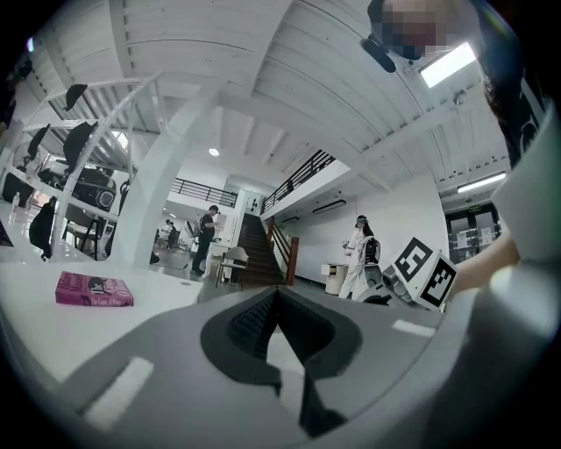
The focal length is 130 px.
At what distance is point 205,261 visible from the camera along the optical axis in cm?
268.5

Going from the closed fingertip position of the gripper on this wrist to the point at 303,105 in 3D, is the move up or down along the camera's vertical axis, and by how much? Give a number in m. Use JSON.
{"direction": "up", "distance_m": 1.605}

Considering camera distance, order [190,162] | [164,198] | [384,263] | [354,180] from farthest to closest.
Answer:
[190,162], [354,180], [384,263], [164,198]

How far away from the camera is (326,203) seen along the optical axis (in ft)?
13.209

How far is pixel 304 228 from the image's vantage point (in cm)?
509.7

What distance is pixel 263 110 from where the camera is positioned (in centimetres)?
134.5

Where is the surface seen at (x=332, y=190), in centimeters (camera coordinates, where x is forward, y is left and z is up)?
(332.7, -145.3, 83.9)

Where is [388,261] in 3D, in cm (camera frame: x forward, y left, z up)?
(223.4, -231.6, -83.4)

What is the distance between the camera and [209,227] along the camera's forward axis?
268.3 centimetres

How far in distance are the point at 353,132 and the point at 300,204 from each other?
102.96 inches

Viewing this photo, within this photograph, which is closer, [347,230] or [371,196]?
[371,196]

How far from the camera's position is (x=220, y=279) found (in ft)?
8.031

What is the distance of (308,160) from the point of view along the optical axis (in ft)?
12.435

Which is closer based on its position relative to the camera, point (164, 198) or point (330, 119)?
point (164, 198)

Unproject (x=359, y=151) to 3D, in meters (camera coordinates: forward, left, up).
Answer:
(1.934, -1.427, 1.241)

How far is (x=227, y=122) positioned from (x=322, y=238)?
593.1cm

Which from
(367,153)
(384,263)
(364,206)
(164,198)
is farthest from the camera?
(364,206)

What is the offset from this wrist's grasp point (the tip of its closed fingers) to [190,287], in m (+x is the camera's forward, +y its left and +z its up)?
(0.505, 0.496, -0.311)

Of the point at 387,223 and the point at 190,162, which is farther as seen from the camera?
the point at 190,162

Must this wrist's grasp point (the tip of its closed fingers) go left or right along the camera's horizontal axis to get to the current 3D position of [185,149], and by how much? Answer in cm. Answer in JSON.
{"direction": "left", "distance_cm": 85.2}

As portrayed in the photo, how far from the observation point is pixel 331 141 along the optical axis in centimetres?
172.9

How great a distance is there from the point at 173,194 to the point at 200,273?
440.7 cm

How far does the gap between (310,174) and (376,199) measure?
1.894 meters

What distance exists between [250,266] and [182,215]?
422.7 cm

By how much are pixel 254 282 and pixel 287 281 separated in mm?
824

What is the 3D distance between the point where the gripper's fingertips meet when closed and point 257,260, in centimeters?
380.0

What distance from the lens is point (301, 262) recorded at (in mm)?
4816
